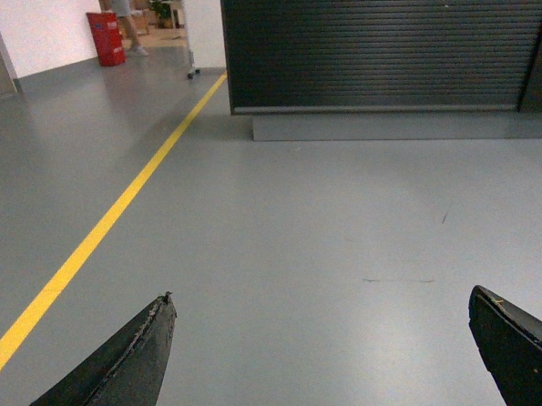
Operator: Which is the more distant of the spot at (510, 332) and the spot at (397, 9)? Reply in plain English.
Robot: It would be the spot at (397, 9).
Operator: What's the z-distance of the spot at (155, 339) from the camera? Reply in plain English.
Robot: Close to 9 cm.
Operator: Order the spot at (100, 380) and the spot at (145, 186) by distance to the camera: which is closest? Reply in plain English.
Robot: That's the spot at (100, 380).
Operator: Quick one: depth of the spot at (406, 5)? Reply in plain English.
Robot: 147 cm.
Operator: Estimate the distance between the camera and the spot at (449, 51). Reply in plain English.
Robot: Close to 154 cm.
